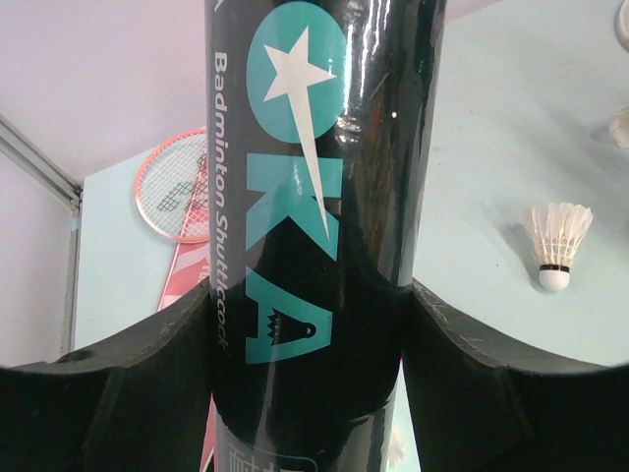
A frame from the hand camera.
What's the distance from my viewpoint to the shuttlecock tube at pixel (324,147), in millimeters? about 90 millimeters
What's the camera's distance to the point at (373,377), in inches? about 4.4 inches
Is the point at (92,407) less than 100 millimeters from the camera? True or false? true
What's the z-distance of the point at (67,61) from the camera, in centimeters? about 55.8 centimeters
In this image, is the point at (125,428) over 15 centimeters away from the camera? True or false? false
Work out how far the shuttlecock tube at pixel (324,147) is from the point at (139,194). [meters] about 0.587 meters
